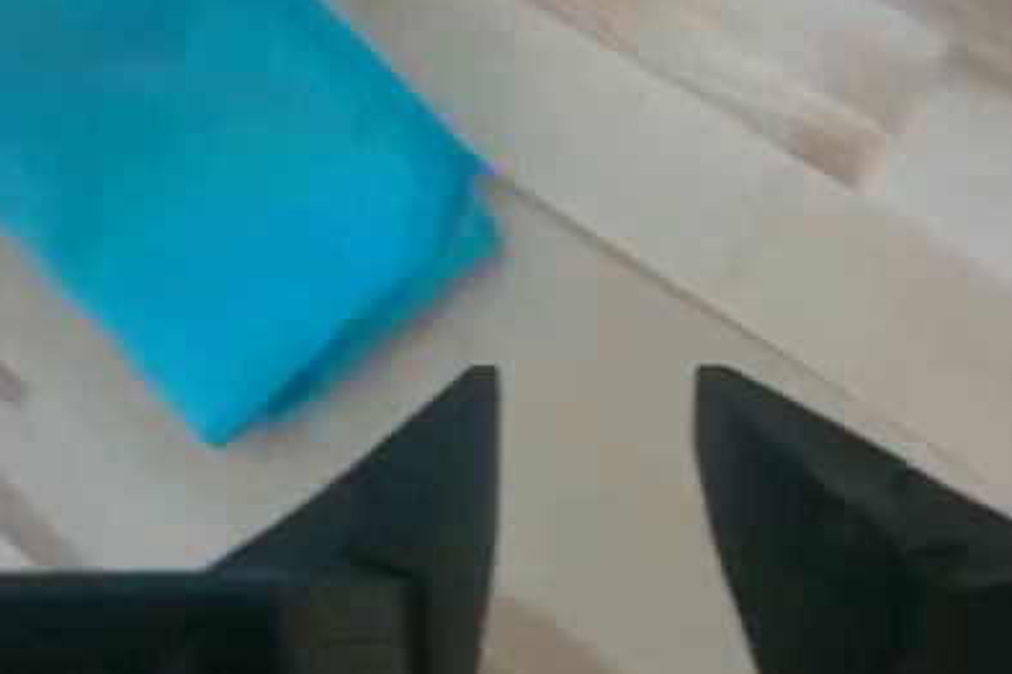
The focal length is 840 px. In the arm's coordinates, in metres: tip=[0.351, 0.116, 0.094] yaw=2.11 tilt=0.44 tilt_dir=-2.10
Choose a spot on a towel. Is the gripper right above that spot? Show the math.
Towel: at (122, 83)
Spot straight below the gripper: (654, 330)
Error right in the image: about -0.157 m
Error up in the image: about 0.072 m
Image right, in the arm's axes = (cos(yaw), sin(yaw)) = (cos(2.11), sin(2.11)) = (-0.513, 0.858)
Image up, in the arm's axes = (-sin(yaw), cos(yaw)) = (-0.858, -0.513)
Move = error right * image right + error up * image up = -0.157 * (-0.513, 0.858) + 0.072 * (-0.858, -0.513) = (0.019, -0.172) m
Target = tip + move = (0.351, 0.116) + (0.019, -0.172) = (0.370, -0.056) m
Distance to move = sqrt(0.019^2 + (-0.172)^2) = 0.173 m
Lined up (within 0.02 m)? 0.173 >= 0.02, so no
